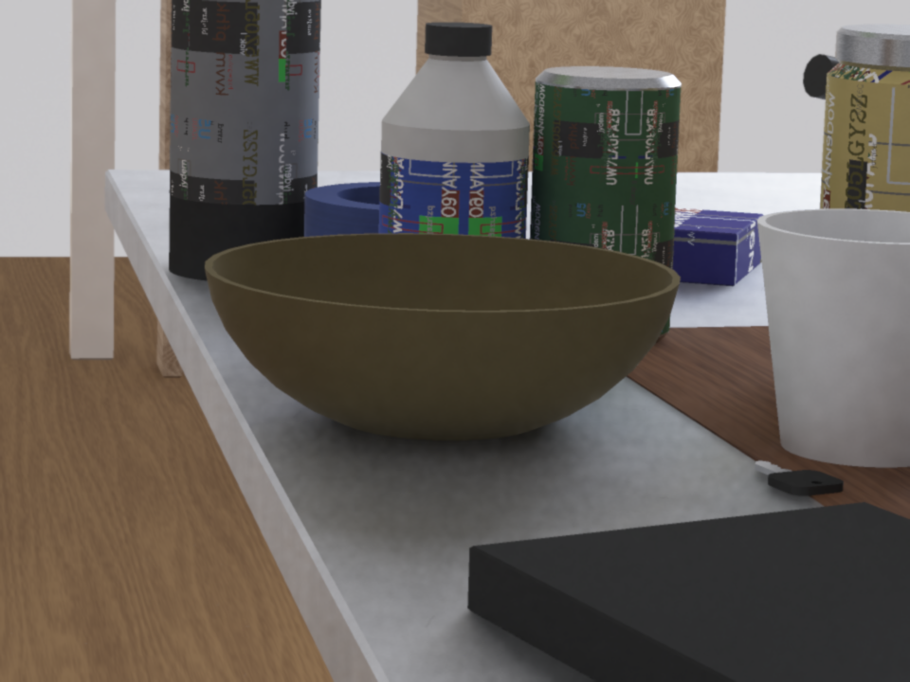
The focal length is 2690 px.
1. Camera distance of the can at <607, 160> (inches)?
47.0 inches.
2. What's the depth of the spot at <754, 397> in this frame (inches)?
44.0 inches.
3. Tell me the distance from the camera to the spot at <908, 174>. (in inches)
43.8 inches.
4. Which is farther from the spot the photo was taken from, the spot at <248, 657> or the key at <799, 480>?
The spot at <248, 657>.
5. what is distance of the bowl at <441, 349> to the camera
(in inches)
38.2 inches.
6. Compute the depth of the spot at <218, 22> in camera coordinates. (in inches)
52.7 inches.
